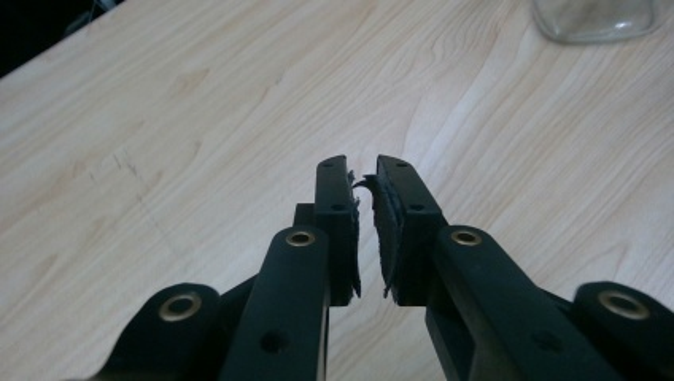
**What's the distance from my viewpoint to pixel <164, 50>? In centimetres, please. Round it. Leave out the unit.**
31

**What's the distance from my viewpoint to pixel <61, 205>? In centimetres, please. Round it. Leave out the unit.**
24

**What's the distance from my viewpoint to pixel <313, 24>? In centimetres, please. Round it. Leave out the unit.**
29

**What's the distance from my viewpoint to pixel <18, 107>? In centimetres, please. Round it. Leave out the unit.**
31

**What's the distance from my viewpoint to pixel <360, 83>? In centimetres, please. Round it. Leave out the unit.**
25

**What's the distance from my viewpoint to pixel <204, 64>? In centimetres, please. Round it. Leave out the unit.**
29

